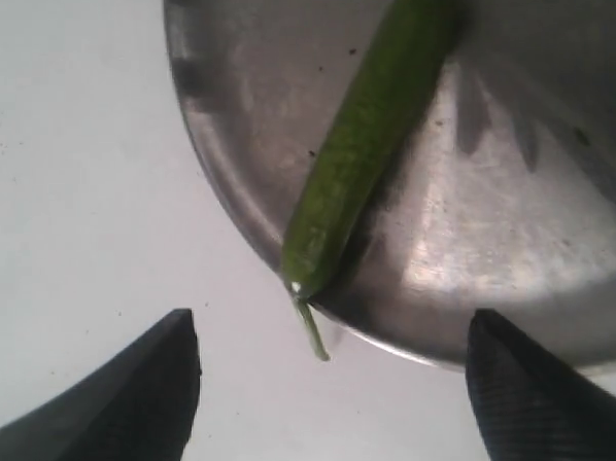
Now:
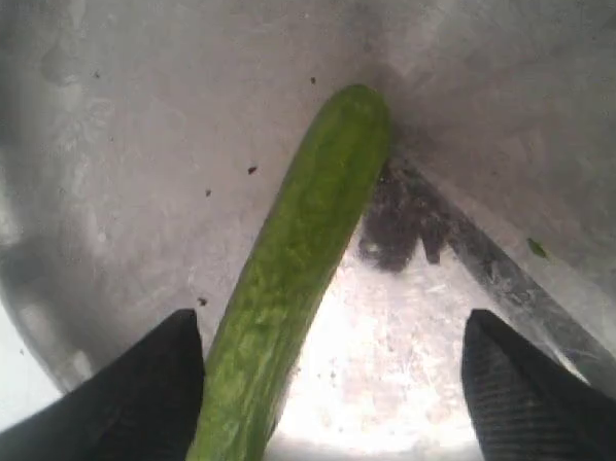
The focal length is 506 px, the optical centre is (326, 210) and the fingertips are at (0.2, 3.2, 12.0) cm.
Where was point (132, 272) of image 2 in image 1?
[266, 125]
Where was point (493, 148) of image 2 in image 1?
[550, 36]
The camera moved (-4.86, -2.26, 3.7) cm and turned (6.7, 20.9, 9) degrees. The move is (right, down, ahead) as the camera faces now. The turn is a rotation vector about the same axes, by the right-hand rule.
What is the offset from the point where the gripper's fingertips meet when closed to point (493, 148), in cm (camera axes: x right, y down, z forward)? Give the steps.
Same point in image 1: (550, 36)
Lens distortion: small
Without the rotation = (550, 36) rotated by (-6.7, -20.9, -9) degrees = (327, 95)
Disparity in x = 327 - 493 = -166 px
Pixels from centre = 327 - 326 = 1 px
Depth = (focal length · move right - pixels from centre · move ahead) / disparity = (506 · (-4.86) - 1 · 3.7) / (-166) = (-2459.16 - 3.7) / (-166) = -2462.86 / (-166) = 14.8 cm
Right of the camera = (x - centre x) · depth / focal length = (493 - 326) · 14.8 / 506 = 4.9 cm
Down from the camera = (y - centre y) · depth / focal length = (148 - 210) · 14.8 / 506 = -1.8 cm
Offset = (right, down, depth) - fingertips = (4.9, -1.8, 14.8) - (0.2, 3.2, 12.0) = (4.7, -5.0, 2.8) cm
Would closing now pinch that exact spot? no
